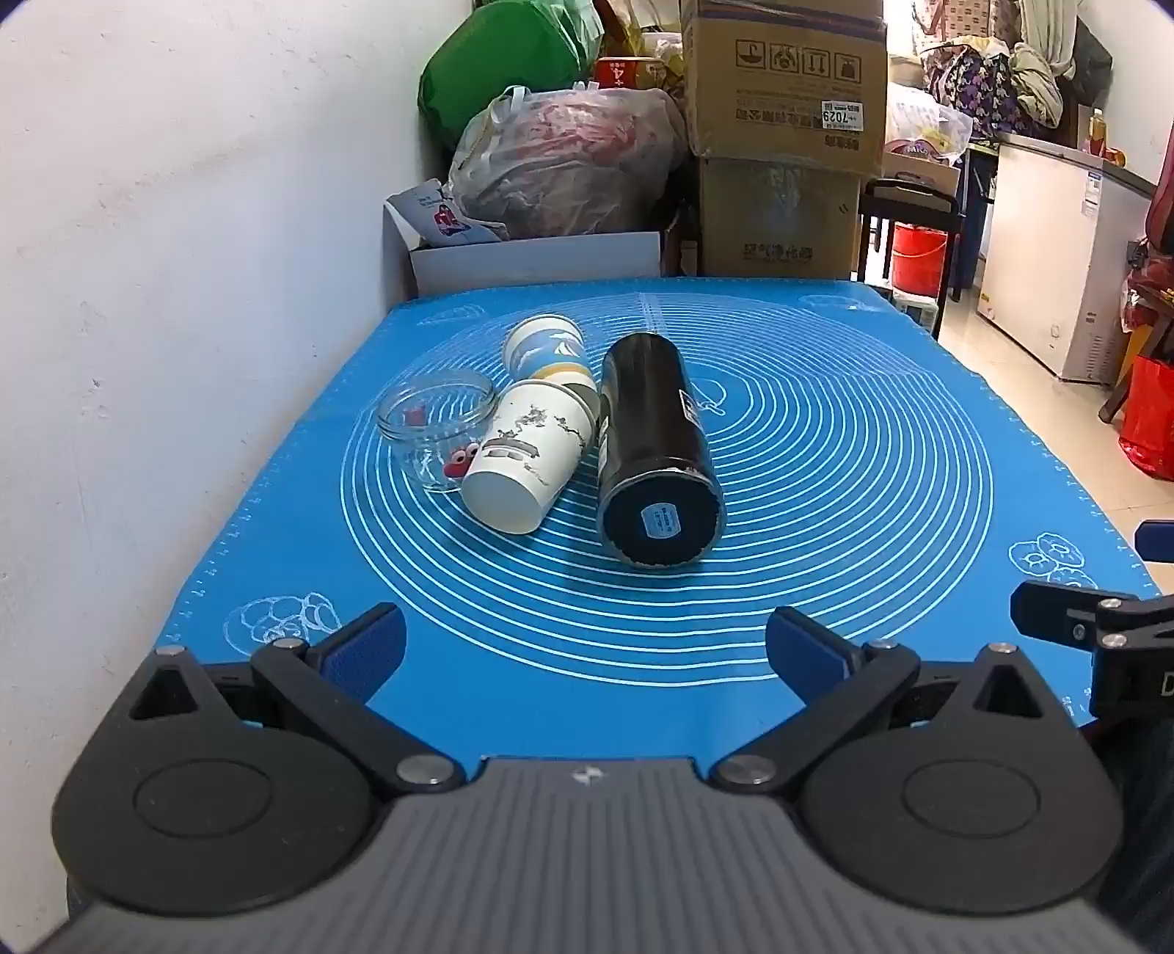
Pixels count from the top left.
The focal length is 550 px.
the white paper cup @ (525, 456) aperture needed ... 5.7 cm
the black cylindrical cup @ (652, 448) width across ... 5.9 cm
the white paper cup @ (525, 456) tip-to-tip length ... 9.9 cm
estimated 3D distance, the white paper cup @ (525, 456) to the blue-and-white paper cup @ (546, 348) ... 13.0 cm
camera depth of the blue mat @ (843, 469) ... 36.2 cm
